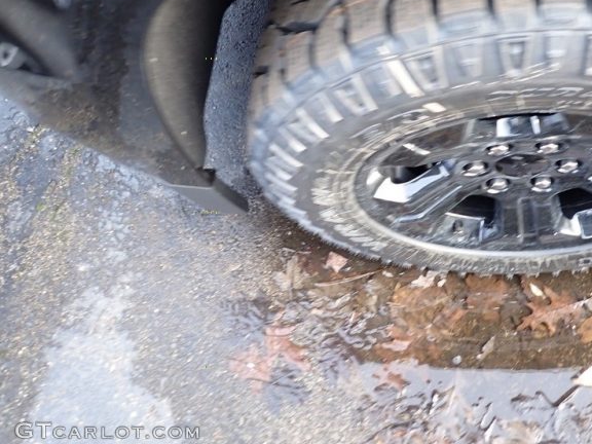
How far away does the center cap sit from the point where this was shot? -> About 1.51 m.
At what distance from the camera does the tire sidewall near (x=540, y=91) appear? -> About 1.32 m.
